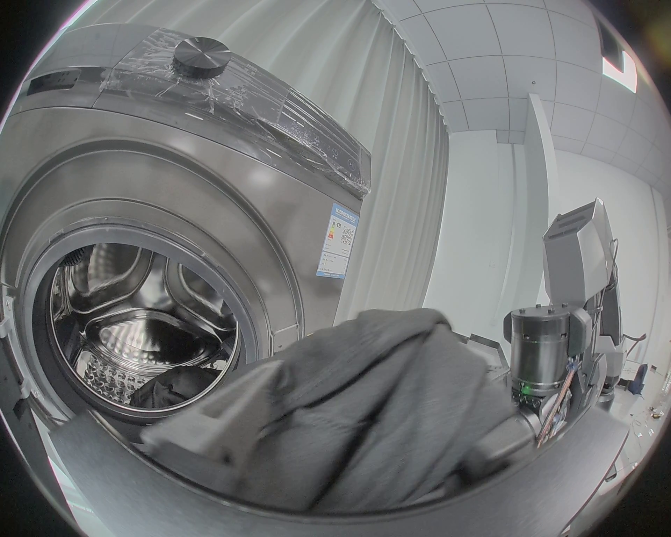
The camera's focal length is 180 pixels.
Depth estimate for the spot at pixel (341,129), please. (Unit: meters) Looks like 0.24 meters.
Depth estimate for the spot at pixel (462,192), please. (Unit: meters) Looks like 2.04 meters.
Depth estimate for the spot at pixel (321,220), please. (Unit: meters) Looks like 0.25 meters.
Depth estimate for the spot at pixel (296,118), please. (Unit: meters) Looks like 0.18 meters.
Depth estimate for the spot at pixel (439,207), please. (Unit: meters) Looks like 2.05 meters.
